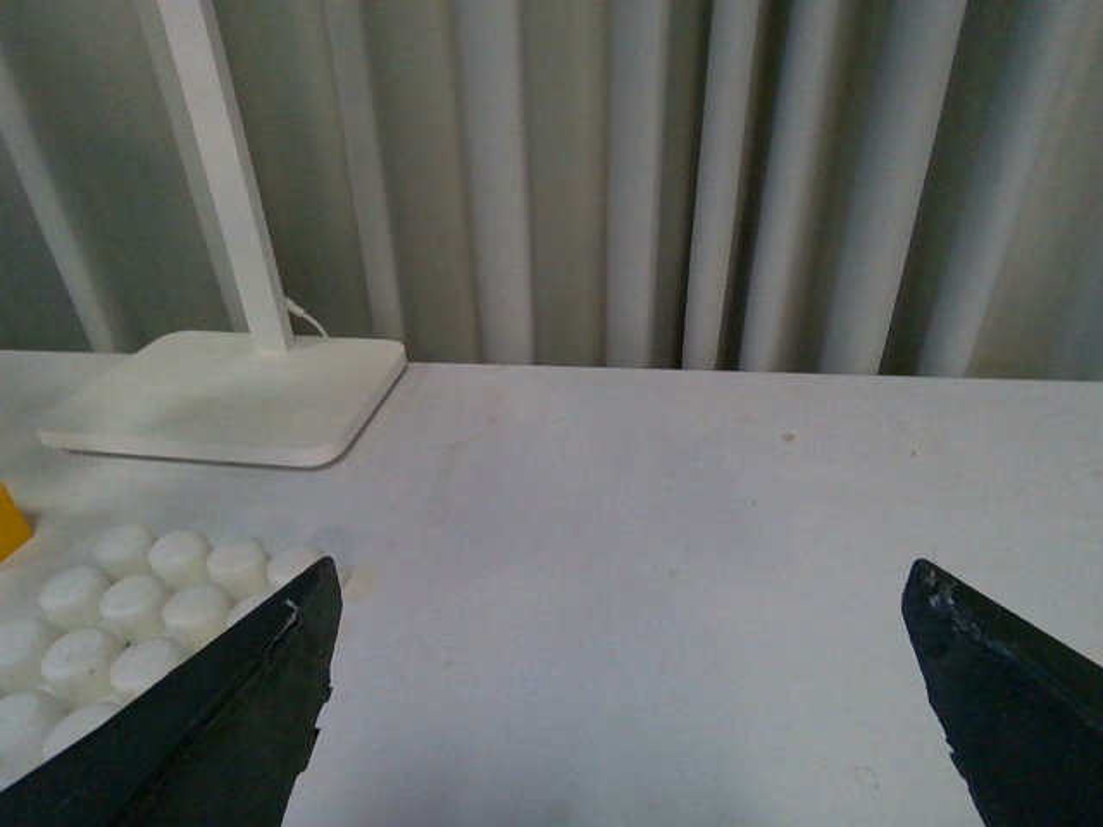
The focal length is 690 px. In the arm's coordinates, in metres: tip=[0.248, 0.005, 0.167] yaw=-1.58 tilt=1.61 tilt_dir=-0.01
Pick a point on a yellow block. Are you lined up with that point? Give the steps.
Yellow block: at (12, 526)
Spot straight below the gripper: below the image
Error right in the image ≈ -0.299 m
Error up in the image ≈ 0.212 m
Image right, in the arm's axes = (cos(yaw), sin(yaw)) = (cos(-1.58), sin(-1.58)) = (-0.009, -1.000)
Image up, in the arm's axes = (-sin(yaw), cos(yaw)) = (1.000, -0.009)
Move = error right * image right + error up * image up = -0.299 * (-0.009, -1.000) + 0.212 * (1.000, -0.009) = (0.215, 0.297) m
Goal = tip + move = (0.248, 0.005) + (0.215, 0.297) = (0.463, 0.302) m
Distance to move = sqrt(0.215^2 + 0.297^2) = 0.367 m
Lined up (within 0.02 m)? 0.367 >= 0.02, so no
